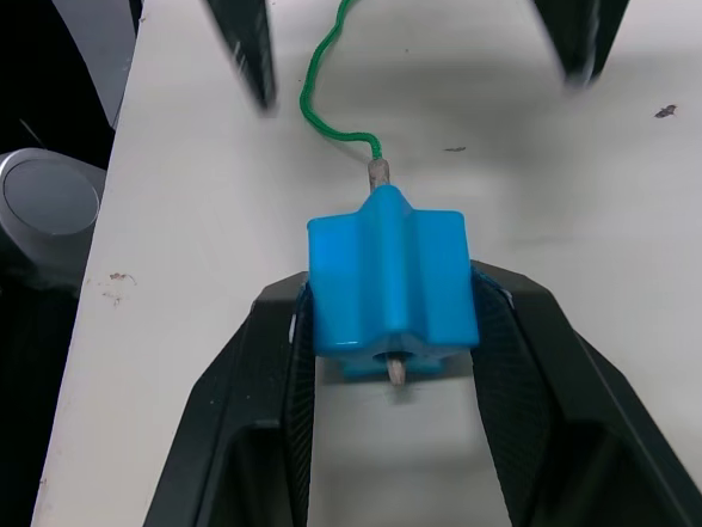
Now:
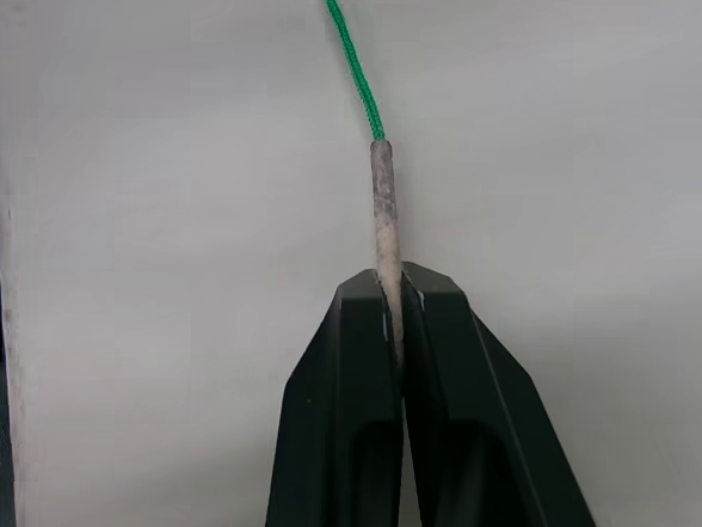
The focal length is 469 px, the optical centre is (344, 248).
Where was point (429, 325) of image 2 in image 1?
on the gripper
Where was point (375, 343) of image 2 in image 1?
on the gripper
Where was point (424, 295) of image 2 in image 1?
on the gripper
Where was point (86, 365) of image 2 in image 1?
out of view
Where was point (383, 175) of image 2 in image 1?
moved
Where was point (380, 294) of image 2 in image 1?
on the gripper
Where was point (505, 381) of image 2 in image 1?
on the gripper
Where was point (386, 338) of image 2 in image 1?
on the gripper
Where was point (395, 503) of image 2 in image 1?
on the gripper
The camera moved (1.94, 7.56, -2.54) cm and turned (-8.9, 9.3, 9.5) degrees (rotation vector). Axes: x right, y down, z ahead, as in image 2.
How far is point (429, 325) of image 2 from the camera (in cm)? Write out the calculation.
In image 1: it moves with the camera, so can't triangulate
Estimated depth ≈ 7.1 cm
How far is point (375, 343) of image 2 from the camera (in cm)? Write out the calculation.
In image 1: it moves with the camera, so can't triangulate
Estimated depth ≈ 6.8 cm
